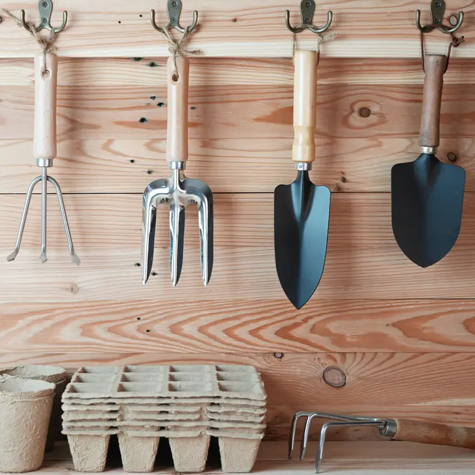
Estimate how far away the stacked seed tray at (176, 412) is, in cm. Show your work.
Endpoints: (62, 419), (266, 419)
True size ~ 29.9 cm
Size in the image = 266 - 62 = 204 px
Focal length ~ 690 px
Distance from the camera = focal length * true size / size in the image = 690 * 29.9 / 204 = 101.1 cm
